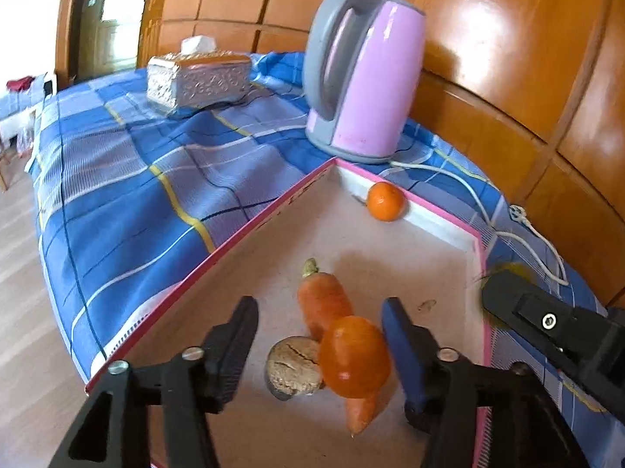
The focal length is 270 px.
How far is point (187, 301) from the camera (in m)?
0.139
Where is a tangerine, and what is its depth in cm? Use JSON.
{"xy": [385, 198], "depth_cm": 25.5}
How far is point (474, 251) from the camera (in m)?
0.249
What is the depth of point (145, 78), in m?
0.499
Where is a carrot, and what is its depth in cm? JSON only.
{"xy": [322, 298], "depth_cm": 15.0}
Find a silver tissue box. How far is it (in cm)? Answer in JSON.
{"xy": [199, 80], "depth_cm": 34.5}
